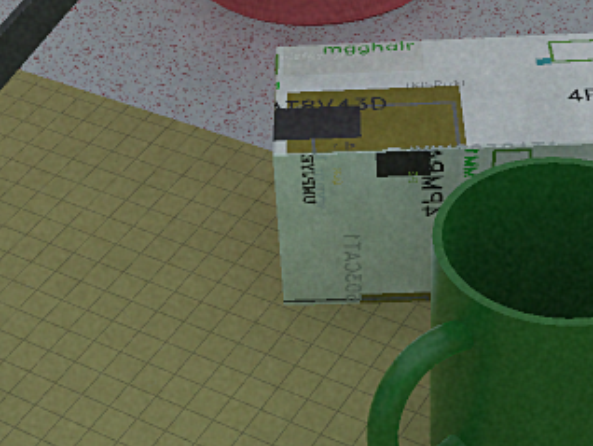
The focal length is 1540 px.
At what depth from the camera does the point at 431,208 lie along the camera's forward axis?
0.57 metres

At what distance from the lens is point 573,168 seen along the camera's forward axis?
511 mm

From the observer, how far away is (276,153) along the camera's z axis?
0.55 metres

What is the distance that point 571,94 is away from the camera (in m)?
0.57

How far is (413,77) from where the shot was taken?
0.58m

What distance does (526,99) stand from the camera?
0.57 m
